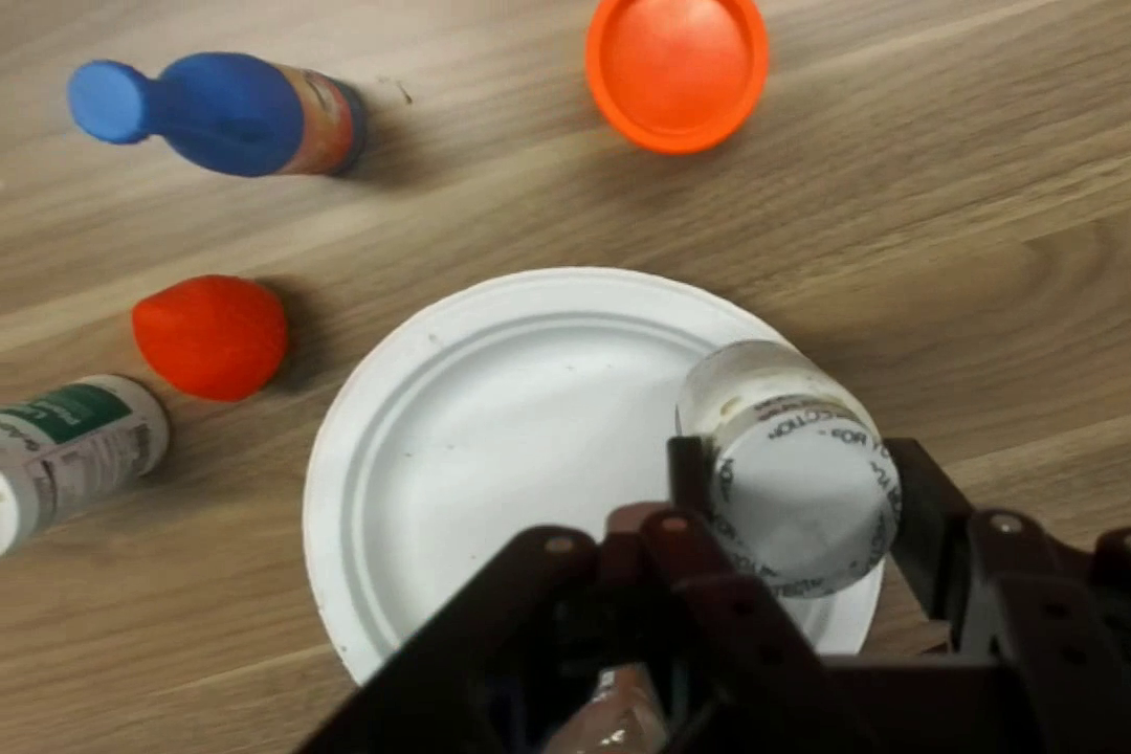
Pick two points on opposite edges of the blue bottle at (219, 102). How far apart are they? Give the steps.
True size ≈ 3.1 cm
Edges: (203, 167), (232, 52)
Size in pixels = √((232 - 203)² + (167 - 52)²) = 119 px
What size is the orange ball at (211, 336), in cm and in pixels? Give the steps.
True size ≈ 4.3 cm
Edges: (197, 277), (228, 402)
Size in pixels = √((228 - 197)² + (402 - 277)²) = 129 px
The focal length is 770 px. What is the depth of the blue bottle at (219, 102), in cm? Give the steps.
Depth = focal length · true size / size in pixels = 770 · 3.1 / 119 = 20.1 cm
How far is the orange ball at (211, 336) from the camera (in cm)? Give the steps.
Depth = focal length · true size / size in pixels = 770 · 4.3 / 129 = 25.7 cm
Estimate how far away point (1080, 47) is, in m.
0.261
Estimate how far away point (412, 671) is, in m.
0.091
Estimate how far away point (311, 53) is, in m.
0.263
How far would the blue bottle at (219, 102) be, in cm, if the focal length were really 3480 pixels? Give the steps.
Depth = focal length · true size / size in pixels = 3480 · 3.1 / 119 = 90.7 cm
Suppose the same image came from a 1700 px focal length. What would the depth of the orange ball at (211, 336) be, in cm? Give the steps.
Depth = focal length · true size / size in pixels = 1700 · 4.3 / 129 = 56.7 cm
